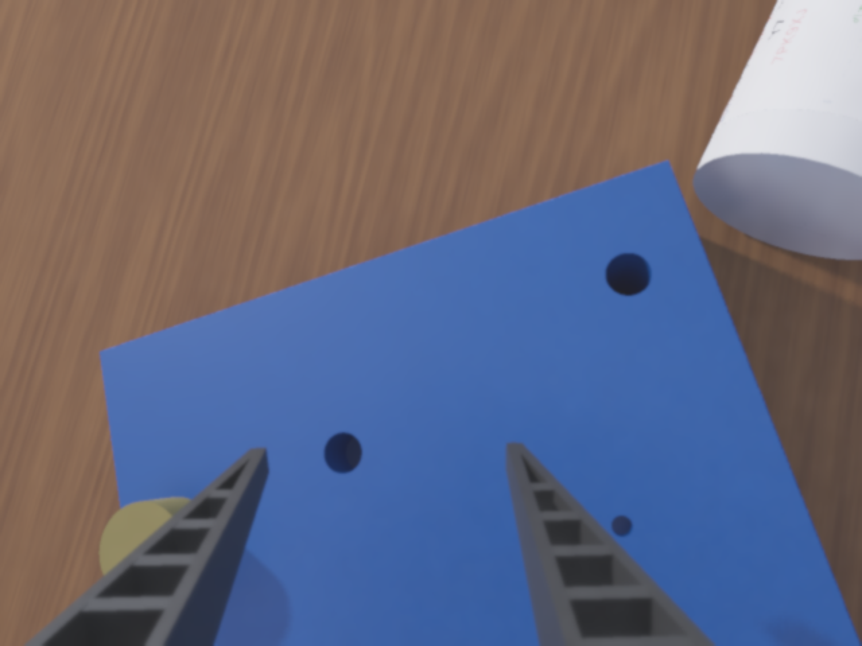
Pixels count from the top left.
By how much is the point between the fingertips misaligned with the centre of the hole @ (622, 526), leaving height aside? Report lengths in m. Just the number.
0.063
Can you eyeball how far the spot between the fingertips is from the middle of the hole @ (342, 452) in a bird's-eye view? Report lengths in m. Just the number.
0.029
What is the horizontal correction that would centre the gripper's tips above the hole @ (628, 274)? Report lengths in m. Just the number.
0.087
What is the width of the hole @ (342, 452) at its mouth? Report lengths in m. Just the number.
0.014
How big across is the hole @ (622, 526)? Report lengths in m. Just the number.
0.006
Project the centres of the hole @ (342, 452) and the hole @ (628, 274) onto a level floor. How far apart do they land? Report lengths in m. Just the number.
0.110
